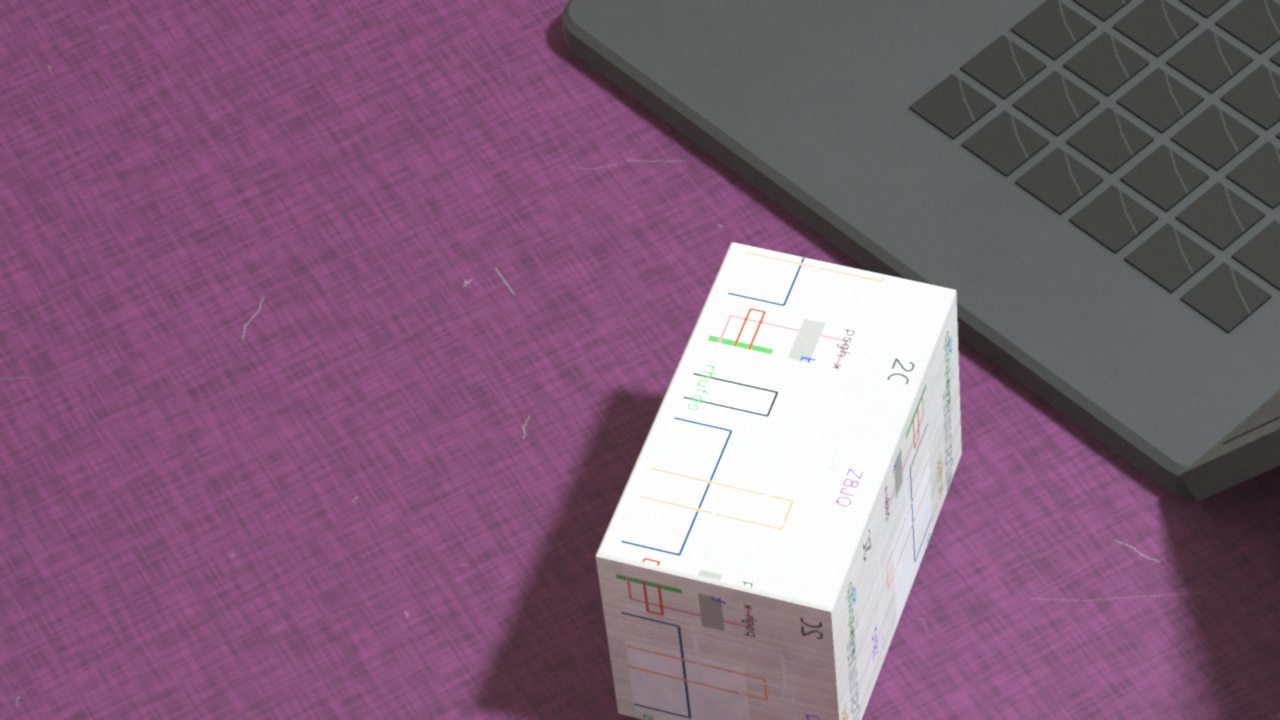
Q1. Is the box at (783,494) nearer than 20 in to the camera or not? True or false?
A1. false

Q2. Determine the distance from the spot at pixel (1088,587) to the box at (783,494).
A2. roughly 3.8 in

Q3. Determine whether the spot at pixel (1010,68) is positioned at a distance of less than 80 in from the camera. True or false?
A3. true

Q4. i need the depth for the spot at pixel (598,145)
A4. roughly 45.0 in

